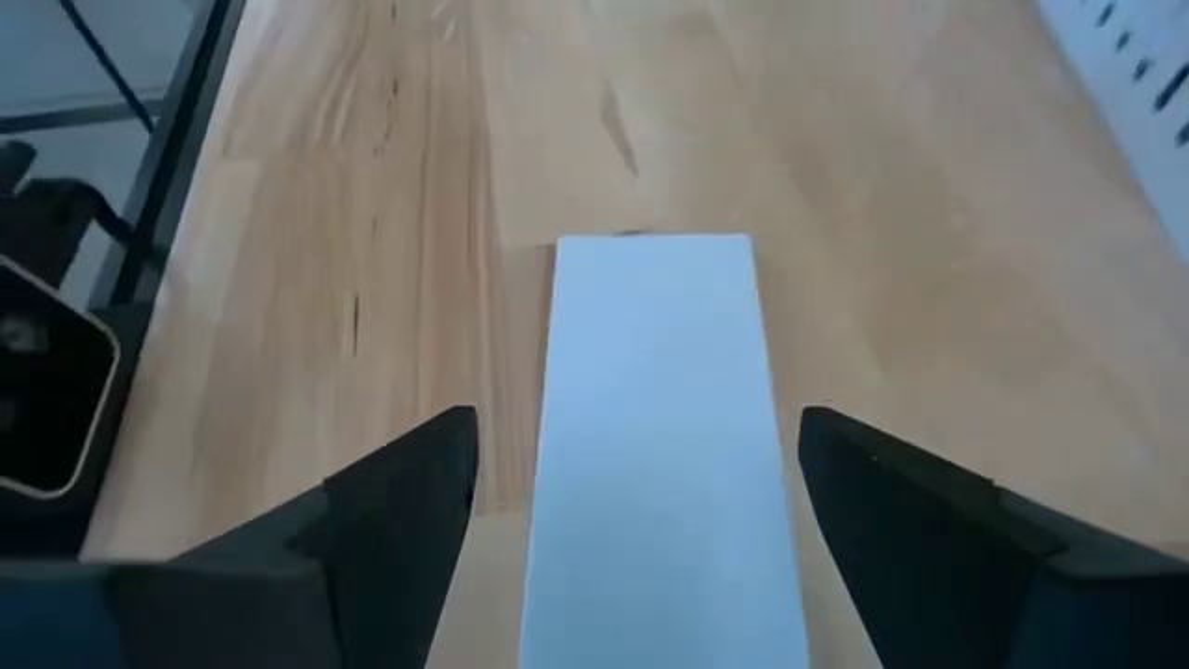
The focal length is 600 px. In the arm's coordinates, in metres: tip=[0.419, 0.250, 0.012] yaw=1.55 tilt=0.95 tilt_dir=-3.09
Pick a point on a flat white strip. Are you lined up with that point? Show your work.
Flat white strip: pixel (651, 428)
Going straight down, the gripper lands at: (653, 471)
Error right in the image ≈ 0.001 m
Error up in the image ≈ 0.010 m
Image right, in the arm's axes = (cos(yaw), sin(yaw)) = (cos(1.55), sin(1.55)) = (0.021, 1.000)
Image up, in the arm's axes = (-sin(yaw), cos(yaw)) = (-1.000, 0.021)
Move = error right × image right + error up × image up = 0.001 × (0.021, 1.000) + 0.010 × (-1.000, 0.021) = (-0.010, 0.001) m
New position = tip + move = (0.419, 0.250) + (-0.010, 0.001) = (0.409, 0.251) m
Length of the move = √((-0.010)² + 0.001²) = 0.010 m
Lined up (within 0.02 m)? 0.010 < 0.02, so yes
